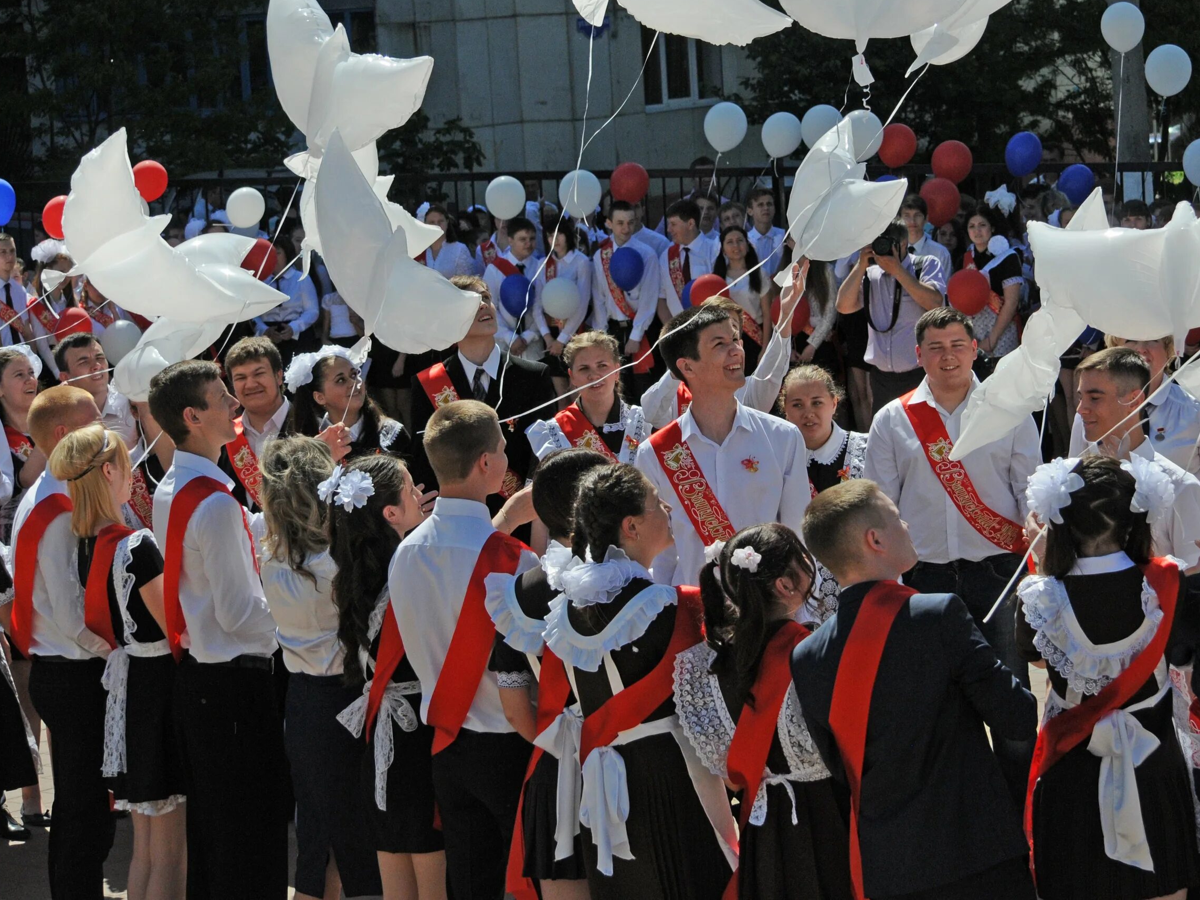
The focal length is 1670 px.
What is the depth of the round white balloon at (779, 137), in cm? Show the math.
Endpoints: (781, 111), (781, 157)
Actual span ≈ 31.7 cm
Apparent span = 157 - 111 = 46 px
Depth = focal length * actual span / apparent span = 1670 * 31.7 / 46 = 1150.8 cm
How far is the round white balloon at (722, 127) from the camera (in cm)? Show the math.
Endpoints: (725, 101), (725, 151)
Actual span ≈ 35.2 cm
Apparent span = 151 - 101 = 50 px
Depth = focal length * actual span / apparent span = 1670 * 35.2 / 50 = 1175.7 cm
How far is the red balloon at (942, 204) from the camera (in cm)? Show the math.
Endpoints: (935, 176), (935, 226)
Actual span ≈ 30.7 cm
Apparent span = 226 - 176 = 50 px
Depth = focal length * actual span / apparent span = 1670 * 30.7 / 50 = 1025.4 cm
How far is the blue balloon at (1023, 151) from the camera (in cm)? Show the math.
Endpoints: (1023, 131), (1023, 176)
Actual span ≈ 30.6 cm
Apparent span = 176 - 131 = 45 px
Depth = focal length * actual span / apparent span = 1670 * 30.6 / 45 = 1135.6 cm
